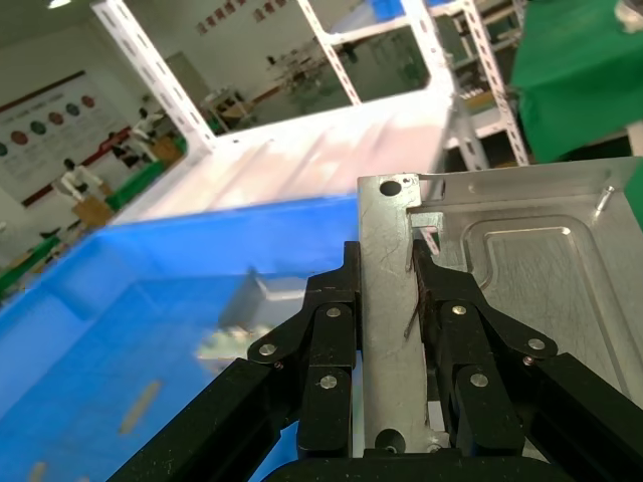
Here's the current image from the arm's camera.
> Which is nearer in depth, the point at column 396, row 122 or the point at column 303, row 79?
That would be the point at column 396, row 122.
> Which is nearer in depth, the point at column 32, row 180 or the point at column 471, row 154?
That would be the point at column 471, row 154.
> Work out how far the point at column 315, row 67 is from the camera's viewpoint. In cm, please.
533 cm from the camera.
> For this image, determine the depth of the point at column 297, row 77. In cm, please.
Its depth is about 546 cm.
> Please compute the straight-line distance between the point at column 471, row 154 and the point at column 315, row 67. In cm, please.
Estimated: 493 cm.
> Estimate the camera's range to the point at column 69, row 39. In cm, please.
597 cm or so.
